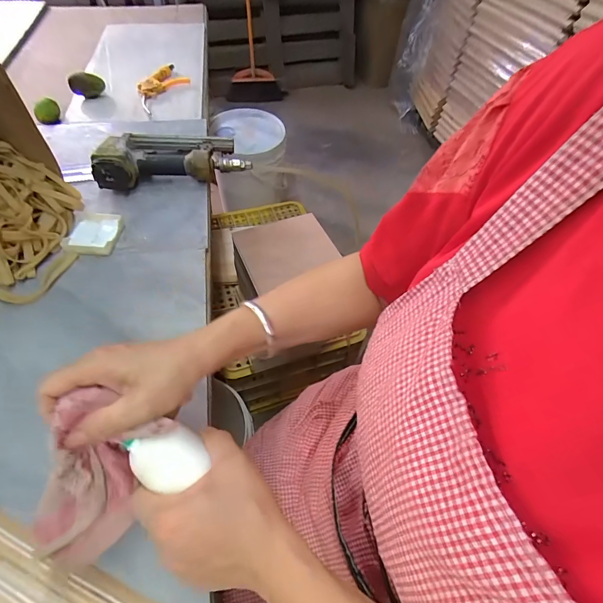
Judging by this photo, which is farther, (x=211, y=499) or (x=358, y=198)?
(x=358, y=198)

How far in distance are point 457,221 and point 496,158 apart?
0.155 feet

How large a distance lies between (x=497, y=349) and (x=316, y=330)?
199 millimetres

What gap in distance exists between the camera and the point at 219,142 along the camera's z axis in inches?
27.05

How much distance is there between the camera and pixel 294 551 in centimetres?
23.6

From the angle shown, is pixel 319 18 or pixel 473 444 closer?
pixel 473 444

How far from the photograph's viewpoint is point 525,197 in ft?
0.657

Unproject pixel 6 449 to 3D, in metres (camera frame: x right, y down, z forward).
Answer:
(-0.329, 0.165, 0.388)

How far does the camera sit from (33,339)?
17.95 inches

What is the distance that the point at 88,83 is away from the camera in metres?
0.770

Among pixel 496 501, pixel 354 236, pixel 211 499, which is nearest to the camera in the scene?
pixel 496 501

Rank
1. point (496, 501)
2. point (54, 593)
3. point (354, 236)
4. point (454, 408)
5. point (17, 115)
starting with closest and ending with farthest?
point (496, 501)
point (454, 408)
point (54, 593)
point (17, 115)
point (354, 236)

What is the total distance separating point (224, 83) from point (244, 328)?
2190 millimetres

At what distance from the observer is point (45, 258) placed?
20.65 inches

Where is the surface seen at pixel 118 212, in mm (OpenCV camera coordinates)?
(-305, -148, 580)

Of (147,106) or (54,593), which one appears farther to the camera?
(147,106)

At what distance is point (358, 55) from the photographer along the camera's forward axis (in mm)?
2243

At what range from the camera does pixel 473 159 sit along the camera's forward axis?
0.245 m

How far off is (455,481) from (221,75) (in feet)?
7.649

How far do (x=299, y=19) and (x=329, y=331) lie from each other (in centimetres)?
244.1

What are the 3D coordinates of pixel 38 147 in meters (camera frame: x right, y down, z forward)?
(-0.387, -0.227, 0.513)

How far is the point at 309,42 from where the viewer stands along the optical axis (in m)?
2.188

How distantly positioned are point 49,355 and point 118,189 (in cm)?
30.5
